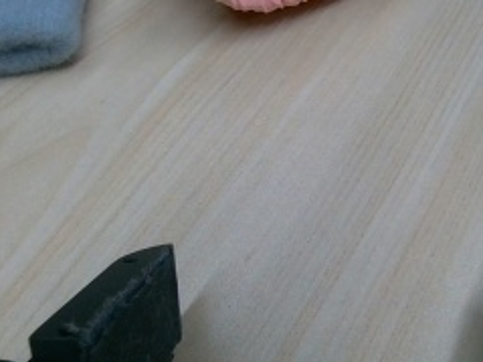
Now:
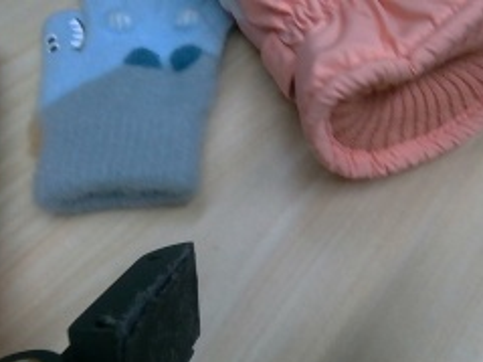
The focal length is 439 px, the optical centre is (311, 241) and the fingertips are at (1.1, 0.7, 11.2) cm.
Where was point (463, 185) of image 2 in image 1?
[377, 16]
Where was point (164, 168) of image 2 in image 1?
[30, 12]
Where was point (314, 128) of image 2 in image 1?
out of view
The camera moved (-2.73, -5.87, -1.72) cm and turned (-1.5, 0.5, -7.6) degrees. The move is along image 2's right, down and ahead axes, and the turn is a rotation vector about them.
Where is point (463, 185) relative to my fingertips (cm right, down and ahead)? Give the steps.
Same point in image 1: (377, 16)
Lens distortion: small
With the camera's turn undone = (377, 16) rotated by (1.5, -0.5, 7.6) degrees = (404, 12)
Parallax in y = 12 − 185 = -173 px
Pixels from centre = 12 − 241 = -229 px
Depth = (focal length × move down − pixels from centre × move ahead) ÷ parallax = (439 × (-5.87) − (-229) × (-1.72)) ÷ (-173) = (-2576.93 − 393.88) ÷ (-173) = -2970.81 ÷ (-173) = 17.2 cm
Right of the camera = (x − centre x) × depth ÷ focal length = (463 − 311) × 17.2 ÷ 439 = 6.0 cm
Down from the camera = (y − centre y) × depth ÷ focal length = (185 − 241) × 17.2 ÷ 439 = -2.2 cm
From the fingertips = (right, down, depth) − fingertips = (6.0, -2.2, 17.2) − (1.1, 0.7, 11.2) = (4.9, -2.9, 6.0) cm
Is that point where the fingertips would close? no
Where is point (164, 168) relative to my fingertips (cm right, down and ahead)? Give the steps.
Same point in image 1: (30, 12)
Lens distortion: small
With the camera's turn undone = (30, 12) rotated by (1.5, -0.5, 7.6) degrees = (55, -40)
Parallax in y = -40 − 168 = -208 px
Pixels from centre = -40 − 241 = -281 px
Depth = (focal length × move down − pixels from centre × move ahead) ÷ parallax = (439 × (-5.87) − (-281) × (-1.72)) ÷ (-208) = (-2576.93 − 483.32) ÷ (-208) = -3060.25 ÷ (-208) = 14.7 cm
Right of the camera = (x − centre x) × depth ÷ focal length = (164 − 311) × 14.7 ÷ 439 = -4.9 cm
Down from the camera = (y − centre y) × depth ÷ focal length = (168 − 241) × 14.7 ÷ 439 = -2.4 cm
From the fingertips = (right, down, depth) − fingertips = (-4.9, -2.4, 14.7) − (1.1, 0.7, 11.2) = (-6.0, -3.1, 3.5) cm
Is that point where the fingertips would close? no
